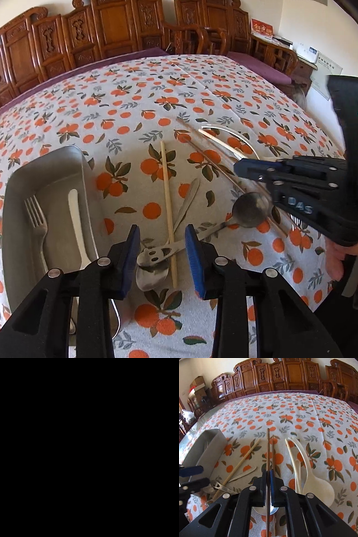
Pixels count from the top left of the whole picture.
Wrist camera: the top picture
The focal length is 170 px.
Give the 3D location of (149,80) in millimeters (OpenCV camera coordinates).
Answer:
(-70, -252, 377)

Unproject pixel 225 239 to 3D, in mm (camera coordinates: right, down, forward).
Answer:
(52, 67, 175)

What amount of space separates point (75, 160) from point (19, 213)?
10.8cm

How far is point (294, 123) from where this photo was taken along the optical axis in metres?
0.331

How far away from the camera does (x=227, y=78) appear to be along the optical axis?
1.387 ft

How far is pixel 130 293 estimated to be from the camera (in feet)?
0.446

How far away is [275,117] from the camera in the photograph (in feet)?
1.076

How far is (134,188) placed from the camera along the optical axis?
204mm

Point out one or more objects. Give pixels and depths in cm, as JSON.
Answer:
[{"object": "orange-patterned tablecloth", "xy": [136, 91], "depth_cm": 34.3}, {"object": "steel spoon", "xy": [218, 226], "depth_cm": 18.4}, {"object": "pale wooden chopstick", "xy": [168, 209], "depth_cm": 19.0}, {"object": "grey metal tray", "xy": [26, 176], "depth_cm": 15.7}, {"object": "knife", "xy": [76, 218], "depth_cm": 16.7}, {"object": "fork", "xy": [36, 218], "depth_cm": 16.0}]

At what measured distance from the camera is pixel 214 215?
191mm

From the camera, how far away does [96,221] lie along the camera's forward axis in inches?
5.54

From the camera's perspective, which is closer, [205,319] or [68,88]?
[205,319]

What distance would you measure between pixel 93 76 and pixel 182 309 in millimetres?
605

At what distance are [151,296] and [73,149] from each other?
0.606 ft

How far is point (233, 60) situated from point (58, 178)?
3.692 ft

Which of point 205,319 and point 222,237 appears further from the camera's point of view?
point 222,237

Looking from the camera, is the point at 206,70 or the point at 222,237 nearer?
the point at 222,237

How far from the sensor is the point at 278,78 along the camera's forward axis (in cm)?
82.4
